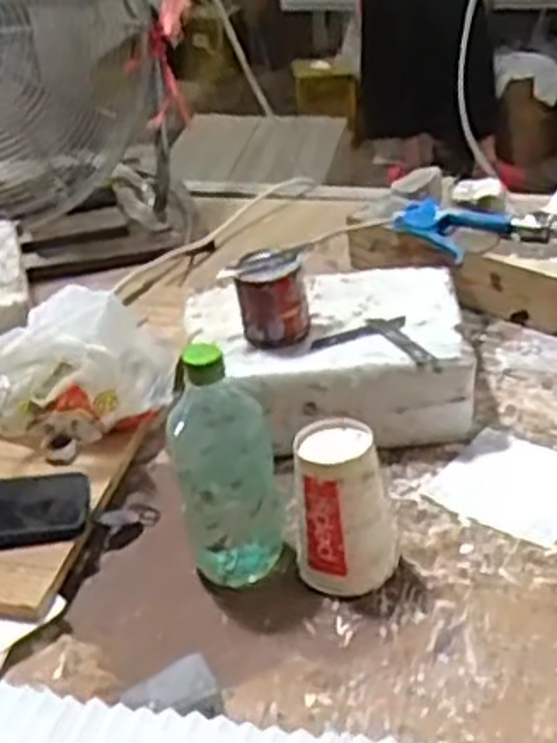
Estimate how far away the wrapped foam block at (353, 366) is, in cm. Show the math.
Opposite edges: (186, 336), (461, 314)
True size ≈ 27.6 cm
Apparent size = √((461 - 186)² + (336 - 314)²) = 276 px
Focal length ≈ 980 px
Depth = focal length · true size / apparent size = 980 · 27.6 / 276 = 98.0 cm
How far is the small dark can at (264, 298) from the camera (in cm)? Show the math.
Opposite edges: (268, 249), (268, 349)
True size ≈ 9.5 cm
Apparent size = 349 - 249 = 100 px
Depth = focal length · true size / apparent size = 980 · 9.5 / 100 = 93.1 cm
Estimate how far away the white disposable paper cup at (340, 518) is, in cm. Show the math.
Opposite edges: (340, 417), (349, 598)
True size ≈ 14.6 cm
Apparent size = √((349 - 340)² + (598 - 417)²) = 181 px
Depth = focal length · true size / apparent size = 980 · 14.6 / 181 = 79.0 cm
